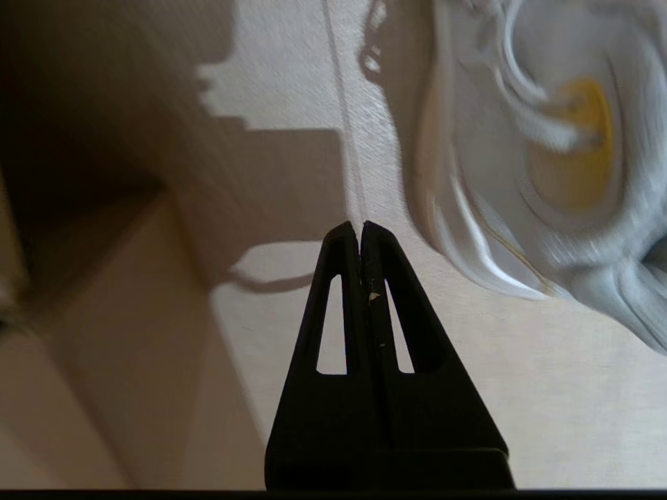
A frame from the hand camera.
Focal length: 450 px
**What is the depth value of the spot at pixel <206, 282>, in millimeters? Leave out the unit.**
235

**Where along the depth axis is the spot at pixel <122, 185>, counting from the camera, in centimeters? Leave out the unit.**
21

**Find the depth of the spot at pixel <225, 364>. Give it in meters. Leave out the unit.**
0.26

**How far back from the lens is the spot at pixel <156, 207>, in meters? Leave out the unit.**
0.20

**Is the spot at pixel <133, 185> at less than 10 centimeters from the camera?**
no

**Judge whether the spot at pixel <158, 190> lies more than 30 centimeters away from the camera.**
no

